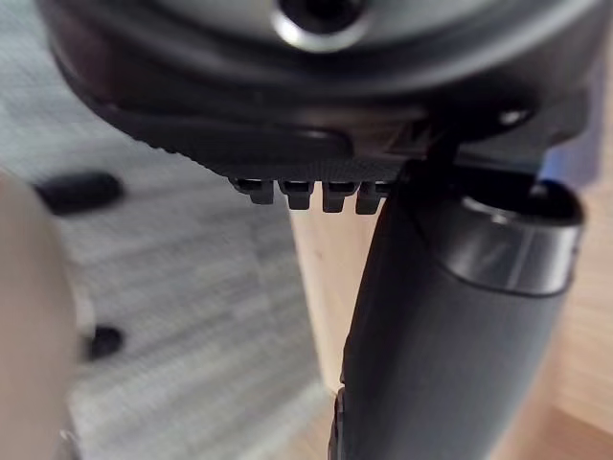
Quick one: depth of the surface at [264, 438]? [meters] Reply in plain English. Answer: The camera is separated from the surface at [264, 438] by 0.774 m.
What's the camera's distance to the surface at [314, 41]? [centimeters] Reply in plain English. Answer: In this image, the depth of the surface at [314, 41] is roughly 4.0 cm.
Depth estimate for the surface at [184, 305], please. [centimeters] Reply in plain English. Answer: The surface at [184, 305] has a depth from the camera of 60.8 cm.
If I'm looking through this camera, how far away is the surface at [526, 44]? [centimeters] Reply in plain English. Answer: The surface at [526, 44] sits 3.8 cm from the camera.
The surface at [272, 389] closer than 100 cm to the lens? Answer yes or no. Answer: Yes.
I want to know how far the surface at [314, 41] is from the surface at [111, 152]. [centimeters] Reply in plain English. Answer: The distance of the surface at [314, 41] from the surface at [111, 152] is about 59.5 cm.
